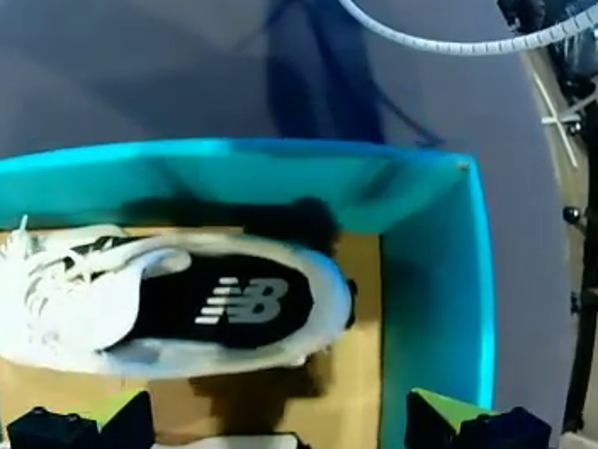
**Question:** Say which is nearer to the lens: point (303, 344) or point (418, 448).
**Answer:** Point (418, 448)

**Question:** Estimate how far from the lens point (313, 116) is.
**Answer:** Approximately 12.4 inches

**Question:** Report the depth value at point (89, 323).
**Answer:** Approximately 5.8 inches

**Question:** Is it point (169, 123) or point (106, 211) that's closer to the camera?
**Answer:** Point (106, 211)

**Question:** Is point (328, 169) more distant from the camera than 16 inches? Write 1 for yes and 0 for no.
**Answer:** 0

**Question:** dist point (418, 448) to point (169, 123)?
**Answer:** Approximately 12.0 inches

